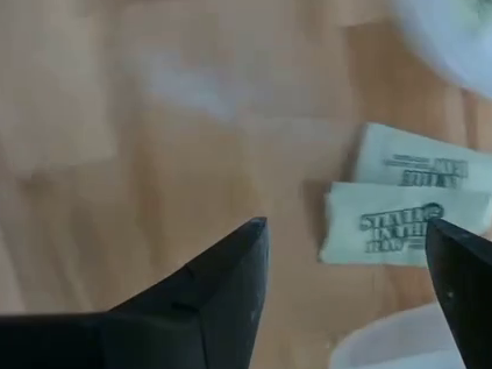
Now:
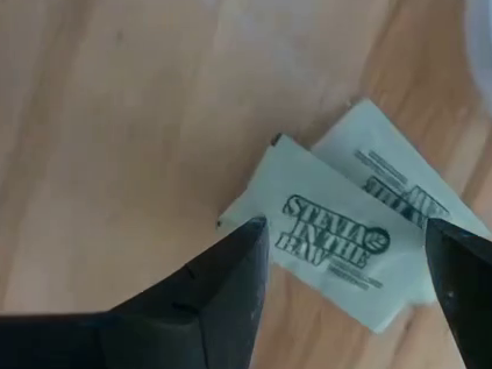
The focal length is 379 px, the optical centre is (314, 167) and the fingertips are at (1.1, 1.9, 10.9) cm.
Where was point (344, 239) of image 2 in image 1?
[410, 223]
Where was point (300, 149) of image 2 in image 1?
[348, 184]
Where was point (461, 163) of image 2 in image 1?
[454, 126]
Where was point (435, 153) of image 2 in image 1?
[435, 129]
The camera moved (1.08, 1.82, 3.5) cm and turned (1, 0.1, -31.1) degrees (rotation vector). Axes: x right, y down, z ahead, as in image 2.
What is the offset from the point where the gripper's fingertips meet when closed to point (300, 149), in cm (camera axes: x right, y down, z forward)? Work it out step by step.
Same point in image 1: (348, 184)
Lens distortion: small
With the camera's turn undone = (348, 184) rotated by (-1, -0.1, 31.1) degrees = (332, 205)
Disparity in y = 205 - 149 = 56 px
Pixels from centre = 205 - 167 = 38 px
Depth = (focal length * move down - pixels from centre * move ahead) / disparity = (379 * 1.82 - 38 * 3.5) / 56 = (689.78 - 133) / 56 = 556.78 / 56 = 9.9 cm
Right of the camera = (x - centre x) * depth / focal length = (300 - 314) * 9.9 / 379 = -0.4 cm
Down from the camera = (y - centre y) * depth / focal length = (149 - 167) * 9.9 / 379 = -0.5 cm
Offset = (right, down, depth) - fingertips = (-0.4, -0.5, 9.9) - (1.1, 1.9, 10.9) = (-1.5, -2.4, -1.0) cm
If I closed now, would that point be between the fingertips? no
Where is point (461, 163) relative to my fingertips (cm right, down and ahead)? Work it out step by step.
Same point in image 1: (454, 126)
Lens distortion: small
With the camera's turn undone = (454, 126) rotated by (-1, -0.1, 31.1) degrees = (453, 210)
Disparity in y = 210 - 163 = 47 px
Pixels from centre = 210 - 167 = 43 px
Depth = (focal length * move down - pixels from centre * move ahead) / disparity = (379 * 1.82 - 43 * 3.5) / 47 = (689.78 - 150.5) / 47 = 539.28 / 47 = 11.5 cm
Right of the camera = (x - centre x) * depth / focal length = (461 - 314) * 11.5 / 379 = 4.5 cm
Down from the camera = (y - centre y) * depth / focal length = (163 - 167) * 11.5 / 379 = -0.1 cm
Offset = (right, down, depth) - fingertips = (4.5, -0.1, 11.5) - (1.1, 1.9, 10.9) = (3.4, -2.0, 0.6) cm
If I closed now, would that point be between the fingertips? maybe
